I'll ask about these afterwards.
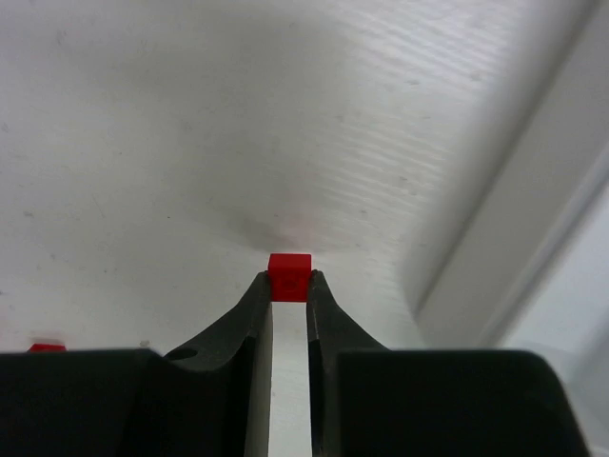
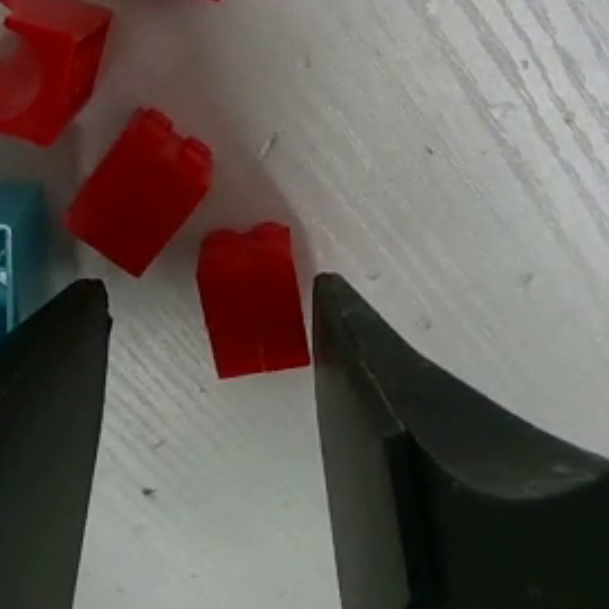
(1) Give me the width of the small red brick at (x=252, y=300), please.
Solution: 16mm.
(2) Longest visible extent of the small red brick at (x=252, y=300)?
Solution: 24mm.
